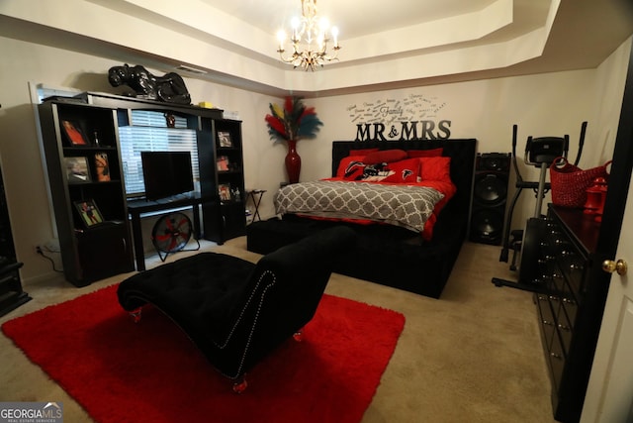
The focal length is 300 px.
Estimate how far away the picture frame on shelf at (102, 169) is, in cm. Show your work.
Edge pixels: (100, 152), (104, 182)
Actual size ~ 28.9 cm
Size in pixels = sqrt((104 - 100)**2 + (182 - 152)**2) = 30 px
Distance from the camera = focal length * actual size / size in pixels = 300 * 28.9 / 30 = 289.0 cm
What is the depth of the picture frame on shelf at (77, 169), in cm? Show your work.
Edge pixels: (65, 170), (89, 170)
Actual size ~ 22.4 cm
Size in pixels = 89 - 65 = 24 px
Distance from the camera = focal length * actual size / size in pixels = 300 * 22.4 / 24 = 280.0 cm
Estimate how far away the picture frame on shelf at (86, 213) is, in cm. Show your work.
Edge pixels: (80, 200), (94, 225)
Actual size ~ 27.2 cm
Size in pixels = sqrt((94 - 80)**2 + (225 - 200)**2) = 29 px
Distance from the camera = focal length * actual size / size in pixels = 300 * 27.2 / 29 = 281.4 cm
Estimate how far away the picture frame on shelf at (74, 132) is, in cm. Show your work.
Edge pixels: (65, 120), (81, 145)
Actual size ~ 27.5 cm
Size in pixels = sqrt((81 - 65)**2 + (145 - 120)**2) = 30 px
Distance from the camera = focal length * actual size / size in pixels = 300 * 27.5 / 30 = 275.0 cm
